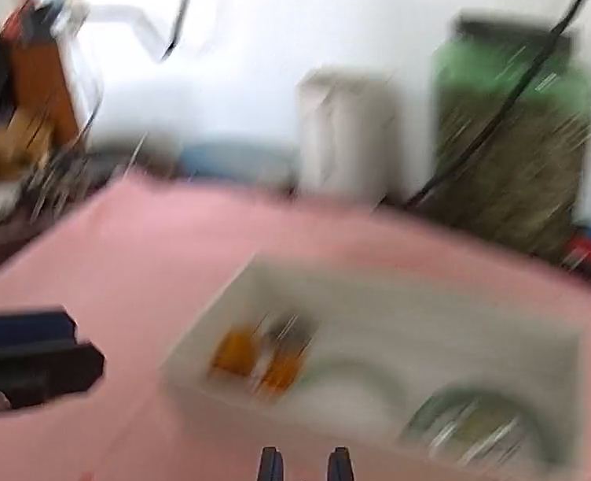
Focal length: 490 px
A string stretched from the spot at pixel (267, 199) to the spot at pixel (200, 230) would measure 6 cm.
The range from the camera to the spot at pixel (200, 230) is 39 cm.
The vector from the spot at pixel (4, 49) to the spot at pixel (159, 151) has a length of 200 cm.
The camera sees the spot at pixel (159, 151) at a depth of 59 cm.
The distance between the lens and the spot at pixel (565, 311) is 26 cm.
